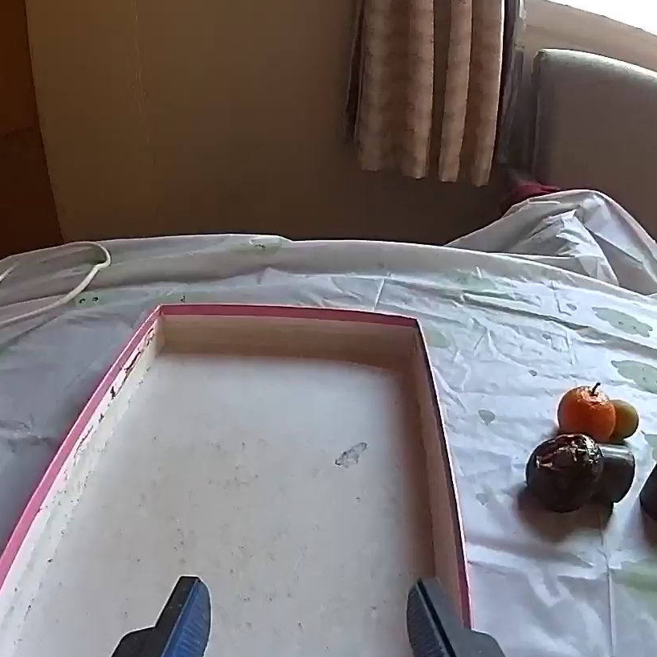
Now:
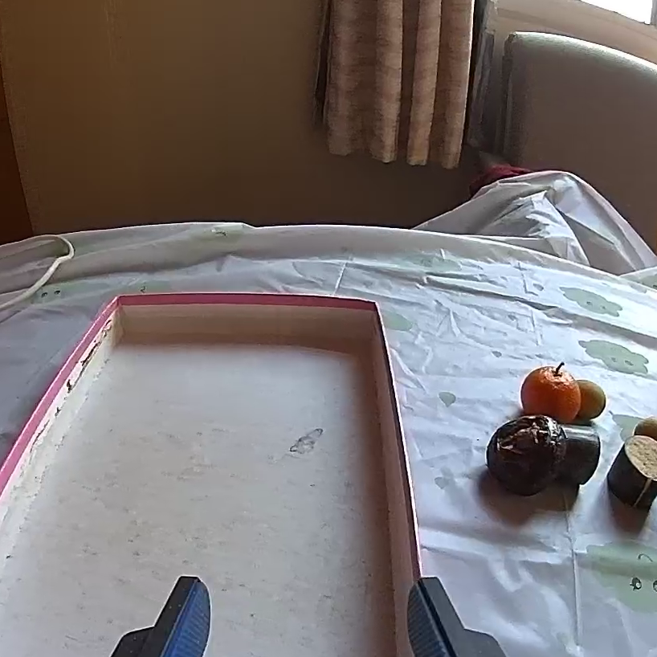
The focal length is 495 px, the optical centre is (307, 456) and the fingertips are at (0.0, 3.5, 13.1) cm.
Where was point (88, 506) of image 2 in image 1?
[132, 513]
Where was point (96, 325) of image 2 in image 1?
[139, 333]
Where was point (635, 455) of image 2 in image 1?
out of view
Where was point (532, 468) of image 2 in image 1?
[570, 486]
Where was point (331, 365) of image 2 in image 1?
[374, 380]
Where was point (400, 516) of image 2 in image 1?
[445, 530]
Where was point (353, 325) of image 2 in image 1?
[395, 341]
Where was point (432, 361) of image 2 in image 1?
[471, 379]
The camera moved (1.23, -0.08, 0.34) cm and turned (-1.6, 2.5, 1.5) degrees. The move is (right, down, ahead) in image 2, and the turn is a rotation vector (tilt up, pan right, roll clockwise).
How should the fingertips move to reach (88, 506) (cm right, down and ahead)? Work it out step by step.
In image 1: (132, 513)
Lens distortion: too large to triangulate
Estimated depth: about 22.6 cm
Right of the camera: about -10.8 cm
Down from the camera: about 2.5 cm
From the fingertips = (right, down, depth) - fingertips = (-10.8, 2.5, 22.6) - (0.0, 3.5, 13.1) = (-10.8, -1.0, 9.5) cm
Between the fingers? no
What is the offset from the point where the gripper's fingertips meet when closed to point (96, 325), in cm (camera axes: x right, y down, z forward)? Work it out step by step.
In image 1: (139, 333)
Lens distortion: too large to triangulate
Estimated depth: about 29.4 cm
Right of the camera: about -13.7 cm
Down from the camera: about -8.5 cm
From the fingertips = (right, down, depth) - fingertips = (-13.7, -8.5, 29.4) - (0.0, 3.5, 13.1) = (-13.7, -12.0, 16.3) cm
Between the fingers? no
